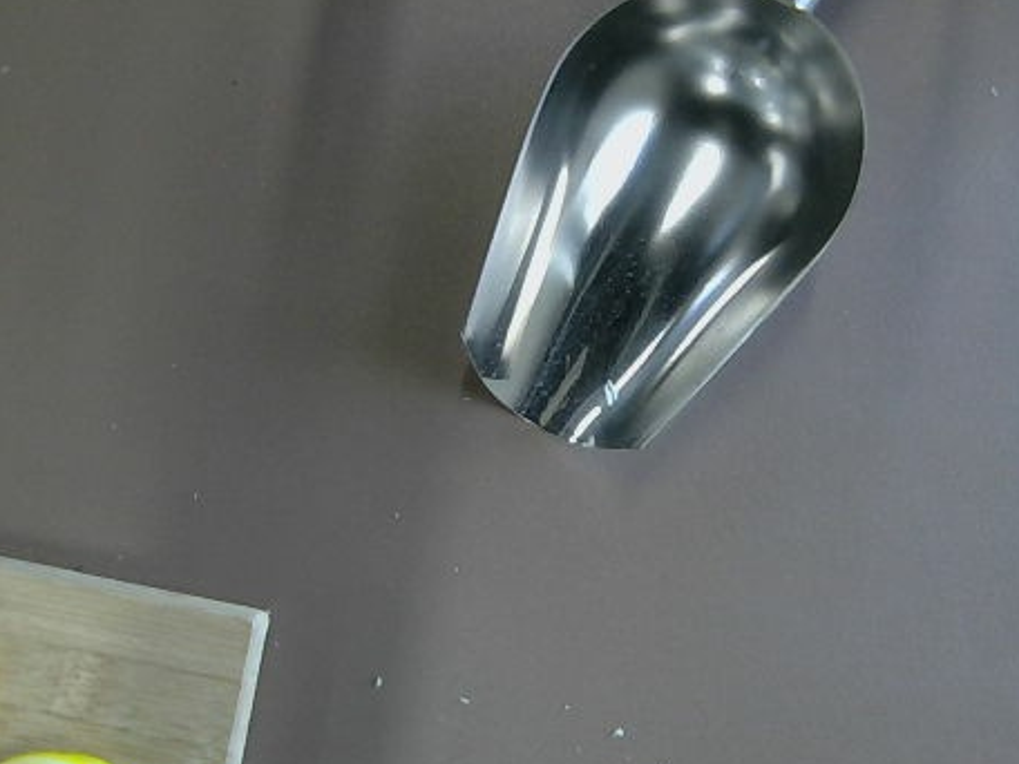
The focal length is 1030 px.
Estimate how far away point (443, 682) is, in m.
0.343
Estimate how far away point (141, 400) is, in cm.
34.6
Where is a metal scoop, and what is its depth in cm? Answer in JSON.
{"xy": [687, 170], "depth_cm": 32.2}
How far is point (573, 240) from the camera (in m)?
0.322
